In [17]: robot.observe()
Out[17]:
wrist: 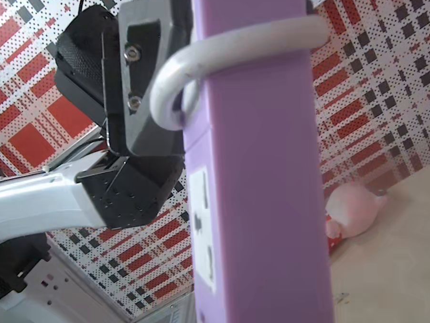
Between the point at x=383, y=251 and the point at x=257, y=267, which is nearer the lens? the point at x=257, y=267
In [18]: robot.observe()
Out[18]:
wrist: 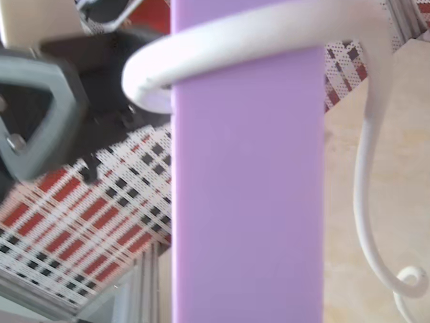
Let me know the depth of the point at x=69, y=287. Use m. 0.83 metres
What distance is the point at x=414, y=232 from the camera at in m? 0.38 metres
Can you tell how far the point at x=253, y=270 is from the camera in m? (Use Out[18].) 0.07 metres
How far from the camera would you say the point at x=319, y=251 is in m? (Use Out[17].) 0.08 metres
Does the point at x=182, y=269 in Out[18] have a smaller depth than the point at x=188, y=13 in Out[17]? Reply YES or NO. YES
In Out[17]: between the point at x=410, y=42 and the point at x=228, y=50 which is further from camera the point at x=410, y=42
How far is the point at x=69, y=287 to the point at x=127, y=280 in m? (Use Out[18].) 0.16 metres
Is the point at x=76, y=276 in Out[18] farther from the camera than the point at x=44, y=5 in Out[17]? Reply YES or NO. YES
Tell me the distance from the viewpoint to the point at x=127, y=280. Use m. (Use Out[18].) 0.78 metres
